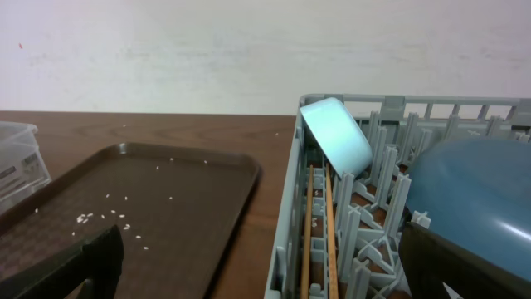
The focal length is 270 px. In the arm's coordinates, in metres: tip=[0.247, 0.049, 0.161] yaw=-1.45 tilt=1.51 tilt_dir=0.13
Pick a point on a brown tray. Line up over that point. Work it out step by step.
Brown tray: pixel (191, 216)
Spot straight below the gripper: below the picture
Gap right in the picture ≈ -0.105 m
Gap up in the picture ≈ 0.198 m
Picture right, in the arm's axes = (cos(yaw), sin(yaw)) = (cos(-1.45), sin(-1.45)) = (0.121, -0.993)
Picture up, in the arm's axes = (-sin(yaw), cos(yaw)) = (0.993, 0.121)
Move = gap right × picture right + gap up × picture up = -0.105 × (0.121, -0.993) + 0.198 × (0.993, 0.121) = (0.184, 0.128) m
New position = tip + move = (0.247, 0.049) + (0.184, 0.128) = (0.431, 0.177) m
Length of the move = √(0.184² + 0.128²) = 0.224 m
Lined up before the move (within 0.02 m)? 0.224 ≥ 0.02, so no
